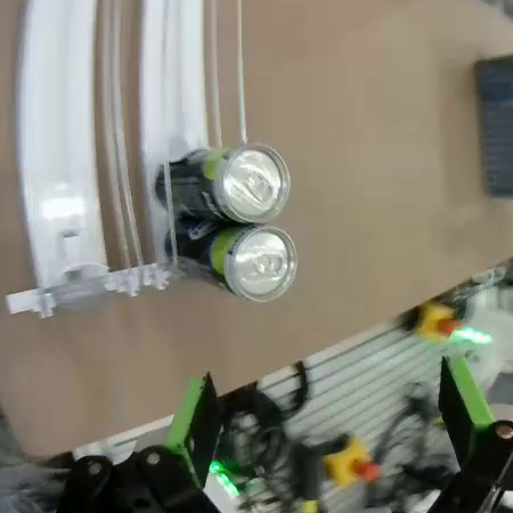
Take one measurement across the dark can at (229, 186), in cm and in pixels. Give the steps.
Actual size ~ 4.8 cm
Edges: (229, 149), (229, 220)
Size in the image = 220 - 149 = 71 px
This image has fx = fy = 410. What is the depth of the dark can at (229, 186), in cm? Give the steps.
Depth = focal length * actual size / size in the image = 410 * 4.8 / 71 = 27.7 cm
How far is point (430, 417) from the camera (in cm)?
92.7
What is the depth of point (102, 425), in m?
0.363
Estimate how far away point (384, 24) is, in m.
0.554
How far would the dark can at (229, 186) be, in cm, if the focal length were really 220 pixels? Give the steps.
Depth = focal length * actual size / size in the image = 220 * 4.8 / 71 = 14.9 cm
